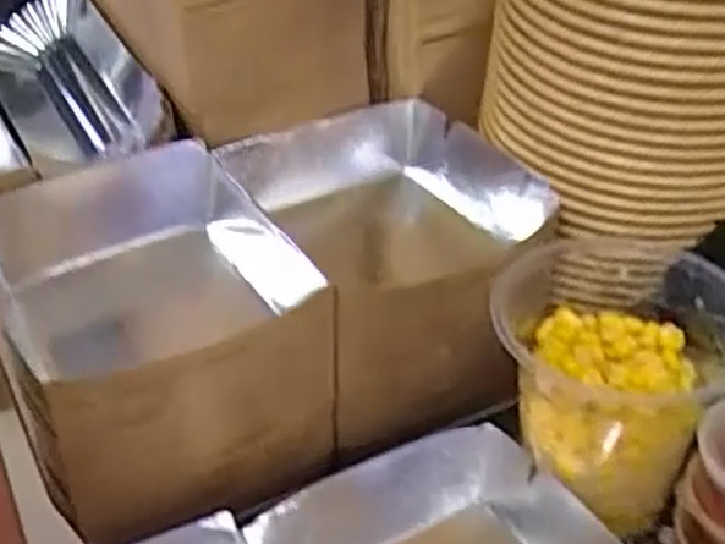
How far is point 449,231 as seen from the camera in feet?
1.502

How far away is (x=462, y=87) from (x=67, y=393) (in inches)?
11.28

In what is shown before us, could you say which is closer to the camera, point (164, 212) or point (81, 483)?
point (81, 483)

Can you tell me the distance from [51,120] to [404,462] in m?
0.263

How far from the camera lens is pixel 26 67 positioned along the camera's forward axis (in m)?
0.527

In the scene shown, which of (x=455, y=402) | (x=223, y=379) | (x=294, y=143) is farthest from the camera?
(x=294, y=143)

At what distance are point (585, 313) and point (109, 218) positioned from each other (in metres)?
0.219

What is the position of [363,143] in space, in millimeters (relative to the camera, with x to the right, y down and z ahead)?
(0, -68, 480)

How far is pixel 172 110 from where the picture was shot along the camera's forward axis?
433mm

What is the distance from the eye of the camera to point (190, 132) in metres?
0.432

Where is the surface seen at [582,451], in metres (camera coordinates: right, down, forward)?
(0.083, 0.068, 0.352)

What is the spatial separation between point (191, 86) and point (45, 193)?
10.2 centimetres

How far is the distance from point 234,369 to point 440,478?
12.2 cm

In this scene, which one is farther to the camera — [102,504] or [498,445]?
[498,445]

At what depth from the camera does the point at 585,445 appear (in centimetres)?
35.0

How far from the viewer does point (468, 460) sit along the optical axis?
1.285 ft

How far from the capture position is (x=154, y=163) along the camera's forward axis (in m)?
0.418

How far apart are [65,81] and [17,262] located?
0.168 meters

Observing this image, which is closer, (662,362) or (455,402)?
(662,362)

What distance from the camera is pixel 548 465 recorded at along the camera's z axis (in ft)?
1.193

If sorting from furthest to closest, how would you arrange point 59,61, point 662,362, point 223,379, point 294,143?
point 59,61, point 294,143, point 662,362, point 223,379

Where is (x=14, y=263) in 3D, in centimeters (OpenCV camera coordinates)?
(-15.8, -0.4, 39.4)

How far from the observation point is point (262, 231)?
1.435 feet
